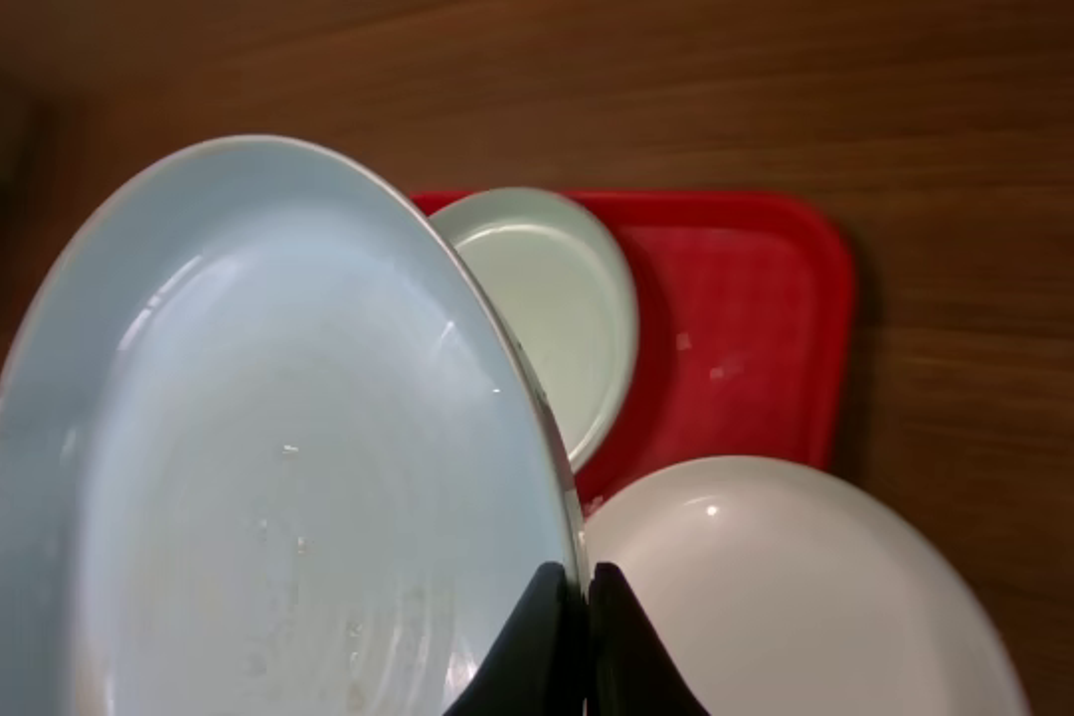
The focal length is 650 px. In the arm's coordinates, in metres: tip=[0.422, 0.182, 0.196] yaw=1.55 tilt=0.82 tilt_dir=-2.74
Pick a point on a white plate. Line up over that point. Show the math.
White plate: at (804, 599)
Going straight down, the gripper lands at: (767, 572)
Gap right in the image: about 0.013 m
Gap up in the image: about -0.010 m
Image right, in the arm's axes = (cos(yaw), sin(yaw)) = (cos(1.55), sin(1.55)) = (0.021, 1.000)
Image up, in the arm's axes = (-sin(yaw), cos(yaw)) = (-1.000, 0.021)
Move = gap right * image right + gap up * image up = 0.013 * (0.021, 1.000) + (-0.010) * (-1.000, 0.021) = (0.010, 0.013) m
Goal = tip + move = (0.422, 0.182) + (0.010, 0.013) = (0.432, 0.195) m
Distance to move = sqrt(0.010^2 + 0.013^2) = 0.016 m
Already lined up (within 0.02 m)? 0.016 < 0.02, so yes
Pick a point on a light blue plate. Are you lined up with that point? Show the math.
Light blue plate: at (269, 438)
Going straight down, the gripper lands at: (767, 572)
Gap right in the image: about -0.070 m
Gap up in the image: about 0.028 m
Image right, in the arm's axes = (cos(yaw), sin(yaw)) = (cos(1.55), sin(1.55)) = (0.021, 1.000)
Image up, in the arm's axes = (-sin(yaw), cos(yaw)) = (-1.000, 0.021)
Move = gap right * image right + gap up * image up = -0.070 * (0.021, 1.000) + 0.028 * (-1.000, 0.021) = (-0.029, -0.069) m
Goal = tip + move = (0.422, 0.182) + (-0.029, -0.069) = (0.393, 0.113) m
Distance to move = sqrt((-0.029)^2 + (-0.069)^2) = 0.075 m
Lined up (within 0.02 m)? 0.075 >= 0.02, so no
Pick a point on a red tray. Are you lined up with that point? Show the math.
Red tray: at (744, 299)
Going straight down, the gripper lands at: (767, 572)
Gap right in the image: about -0.004 m
Gap up in the image: about 0.123 m
Image right, in the arm's axes = (cos(yaw), sin(yaw)) = (cos(1.55), sin(1.55)) = (0.021, 1.000)
Image up, in the arm's axes = (-sin(yaw), cos(yaw)) = (-1.000, 0.021)
Move = gap right * image right + gap up * image up = -0.004 * (0.021, 1.000) + 0.123 * (-1.000, 0.021) = (-0.123, -0.001) m
Goal = tip + move = (0.422, 0.182) + (-0.123, -0.001) = (0.299, 0.181) m
Distance to move = sqrt((-0.123)^2 + (-0.001)^2) = 0.123 m
Lined up (within 0.02 m)? 0.123 >= 0.02, so no
